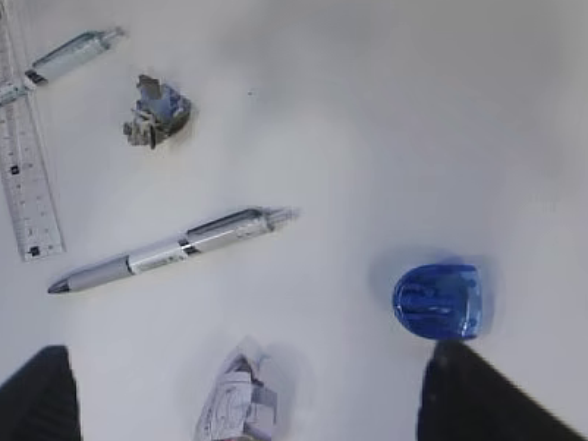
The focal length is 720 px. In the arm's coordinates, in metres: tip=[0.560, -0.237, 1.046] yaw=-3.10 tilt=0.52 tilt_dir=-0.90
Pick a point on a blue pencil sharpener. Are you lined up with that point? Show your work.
Blue pencil sharpener: at (442, 299)
Going straight down, the gripper lands at: (395, 253)
Gap right in the picture ≈ 0.024 m
Gap up in the picture ≈ -0.020 m
Picture right, in the arm's axes = (cos(yaw), sin(yaw)) = (cos(-3.10), sin(-3.10)) = (-0.999, -0.042)
Picture up, in the arm's axes = (-sin(yaw), cos(yaw)) = (0.042, -0.999)
Move = gap right × picture right + gap up × picture up = 0.024 × (-0.999, -0.042) + (-0.020) × (0.042, -0.999) = (-0.025, 0.019) m
Target = tip + move = (0.560, -0.237) + (-0.025, 0.019) = (0.535, -0.218) m
Distance to move = √((-0.025)² + 0.019²) = 0.031 m
Lined up (within 0.02 m)? 0.031 ≥ 0.02, so no
